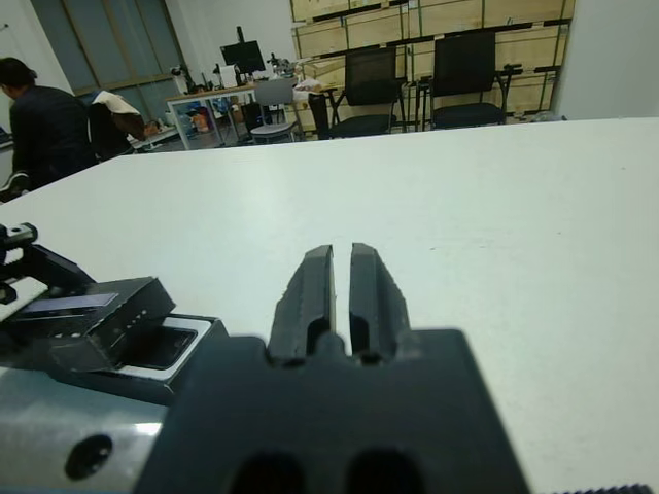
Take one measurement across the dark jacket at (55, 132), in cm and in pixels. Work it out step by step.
Physical span ≈ 40.9 cm
Edges: (13, 141), (87, 127)
Apparent span = √((87 - 13)² + (141 - 127)²) = 75 px
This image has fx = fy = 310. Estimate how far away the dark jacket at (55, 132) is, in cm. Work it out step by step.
Depth = focal length · physical span / apparent span = 310 · 40.9 / 75 = 169.1 cm
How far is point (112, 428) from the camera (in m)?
0.161
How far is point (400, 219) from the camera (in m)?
0.306
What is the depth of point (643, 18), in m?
1.615
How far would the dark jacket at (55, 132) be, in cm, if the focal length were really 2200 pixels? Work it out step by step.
Depth = focal length · physical span / apparent span = 2200 · 40.9 / 75 = 1199.7 cm
